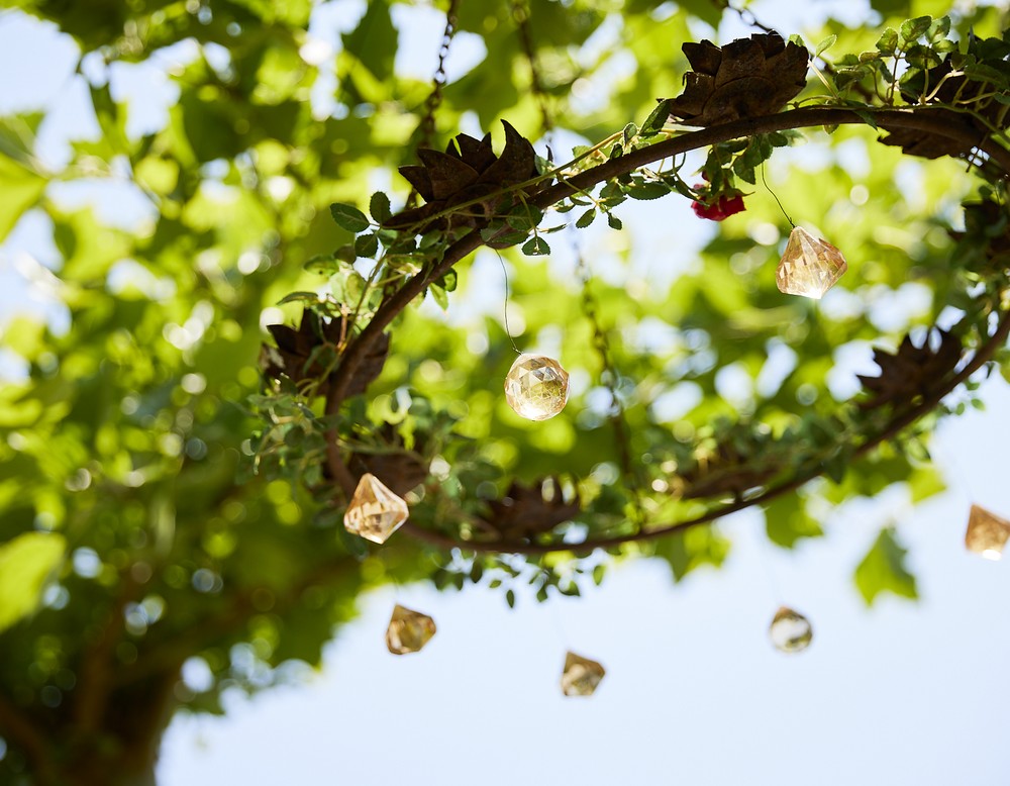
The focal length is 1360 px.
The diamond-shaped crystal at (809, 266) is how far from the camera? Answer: around 70.1 cm
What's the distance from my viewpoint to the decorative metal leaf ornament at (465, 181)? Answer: around 68.6 cm
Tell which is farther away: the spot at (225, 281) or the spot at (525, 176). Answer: the spot at (225, 281)
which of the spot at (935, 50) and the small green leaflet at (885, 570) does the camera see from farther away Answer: the small green leaflet at (885, 570)
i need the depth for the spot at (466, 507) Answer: around 87.3 cm
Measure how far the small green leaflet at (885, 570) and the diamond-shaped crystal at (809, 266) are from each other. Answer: around 62.6 cm
